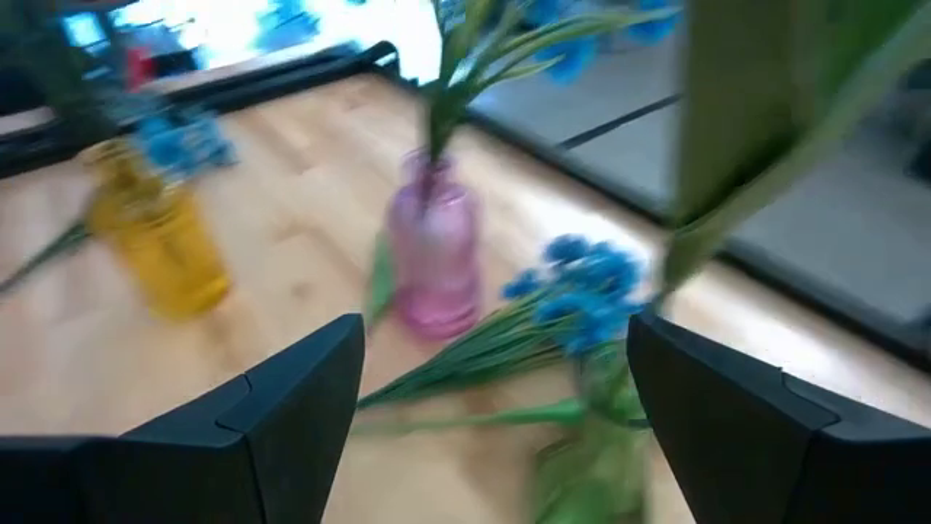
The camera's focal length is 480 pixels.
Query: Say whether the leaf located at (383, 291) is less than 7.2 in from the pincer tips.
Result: nope
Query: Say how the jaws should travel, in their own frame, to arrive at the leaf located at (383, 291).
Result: left: 2.8 in / down: 3.7 in / forward: 9.1 in
